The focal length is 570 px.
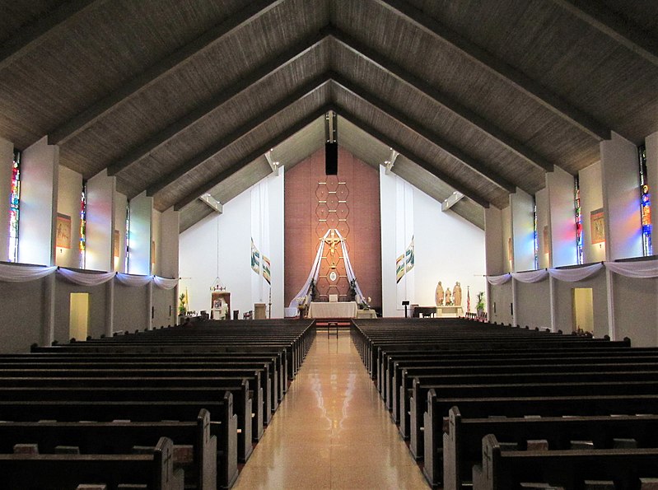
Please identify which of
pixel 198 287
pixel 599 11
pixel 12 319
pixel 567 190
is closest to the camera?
pixel 599 11

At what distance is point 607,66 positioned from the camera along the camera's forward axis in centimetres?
898

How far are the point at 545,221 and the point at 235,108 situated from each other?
8.33 m

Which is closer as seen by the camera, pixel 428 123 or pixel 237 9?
pixel 237 9

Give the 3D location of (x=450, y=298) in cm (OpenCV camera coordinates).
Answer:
(489, 215, 2295)

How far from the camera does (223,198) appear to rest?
902 inches

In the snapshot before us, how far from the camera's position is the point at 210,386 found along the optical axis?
4699 millimetres

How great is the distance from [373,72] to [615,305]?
25.5 ft

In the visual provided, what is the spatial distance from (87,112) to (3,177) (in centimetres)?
183

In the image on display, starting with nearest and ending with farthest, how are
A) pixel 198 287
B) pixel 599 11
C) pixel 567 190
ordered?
pixel 599 11 → pixel 567 190 → pixel 198 287

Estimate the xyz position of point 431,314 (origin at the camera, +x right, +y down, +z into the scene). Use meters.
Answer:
(4.06, 2.73, 22.56)

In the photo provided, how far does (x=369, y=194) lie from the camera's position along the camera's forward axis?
2488cm

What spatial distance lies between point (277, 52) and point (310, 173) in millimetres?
12347

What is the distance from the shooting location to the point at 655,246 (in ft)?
30.7

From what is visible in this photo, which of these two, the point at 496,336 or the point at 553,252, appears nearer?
the point at 496,336

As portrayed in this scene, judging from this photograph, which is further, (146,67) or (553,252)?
(553,252)

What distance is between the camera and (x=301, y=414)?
21.3 ft

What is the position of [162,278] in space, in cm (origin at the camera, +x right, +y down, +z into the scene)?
(-496, 101, 1708)

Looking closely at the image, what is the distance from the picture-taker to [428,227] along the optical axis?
77.4 ft

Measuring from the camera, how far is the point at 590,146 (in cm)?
1144

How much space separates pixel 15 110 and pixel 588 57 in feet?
29.9

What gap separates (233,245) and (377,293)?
21.0ft

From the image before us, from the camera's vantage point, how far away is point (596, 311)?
456 inches
